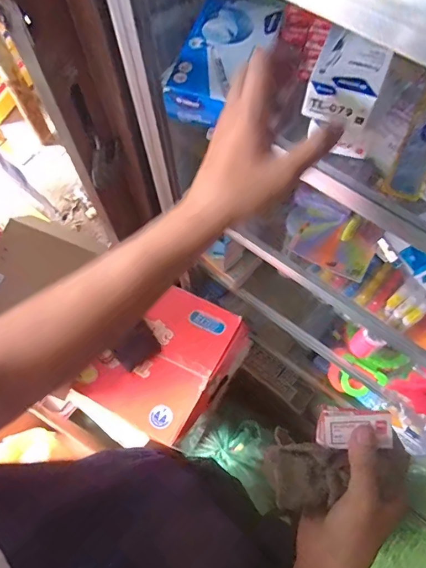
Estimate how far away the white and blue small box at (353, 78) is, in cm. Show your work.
Edge pixels: (359, 35), (323, 121)
True size ≈ 8.6 cm
Size in the image = √((359 - 323)² + (121 - 35)²) = 93 px
Focal length ≈ 400 px
Depth = focal length × true size / size in the image = 400 × 8.6 / 93 = 37.0 cm
